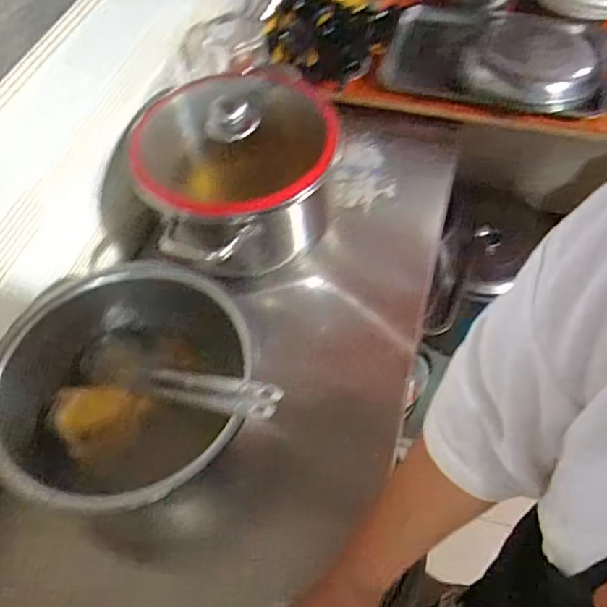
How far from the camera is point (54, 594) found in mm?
570

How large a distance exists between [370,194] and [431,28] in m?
0.37

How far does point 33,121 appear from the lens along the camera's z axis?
0.64 m

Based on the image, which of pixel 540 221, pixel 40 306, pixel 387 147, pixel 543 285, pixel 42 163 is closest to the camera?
pixel 543 285

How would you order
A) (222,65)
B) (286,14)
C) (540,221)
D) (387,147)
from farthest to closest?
(540,221), (286,14), (387,147), (222,65)

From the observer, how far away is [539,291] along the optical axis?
0.29 meters

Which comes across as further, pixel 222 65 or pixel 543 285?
pixel 222 65

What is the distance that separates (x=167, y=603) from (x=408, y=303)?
50.5cm

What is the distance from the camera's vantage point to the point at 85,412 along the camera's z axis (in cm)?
56.8

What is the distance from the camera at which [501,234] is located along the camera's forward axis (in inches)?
51.38

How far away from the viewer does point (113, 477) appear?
0.57m

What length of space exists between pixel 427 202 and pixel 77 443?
21.73 inches

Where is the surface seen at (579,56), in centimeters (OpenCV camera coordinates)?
(42.3, -37.8, 85.4)

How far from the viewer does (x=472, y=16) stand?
0.97 m

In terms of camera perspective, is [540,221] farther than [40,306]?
Yes

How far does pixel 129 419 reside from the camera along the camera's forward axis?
579mm

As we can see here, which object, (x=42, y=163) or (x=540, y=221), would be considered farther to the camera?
(x=540, y=221)

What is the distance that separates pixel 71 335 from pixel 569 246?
0.54 meters

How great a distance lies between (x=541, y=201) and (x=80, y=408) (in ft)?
4.04

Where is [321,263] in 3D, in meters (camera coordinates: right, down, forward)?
(0.026, -0.056, 0.797)

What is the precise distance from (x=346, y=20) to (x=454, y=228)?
524 mm

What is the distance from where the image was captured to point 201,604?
0.61 metres

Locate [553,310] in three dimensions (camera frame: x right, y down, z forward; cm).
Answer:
(12.5, 0.4, 27.7)
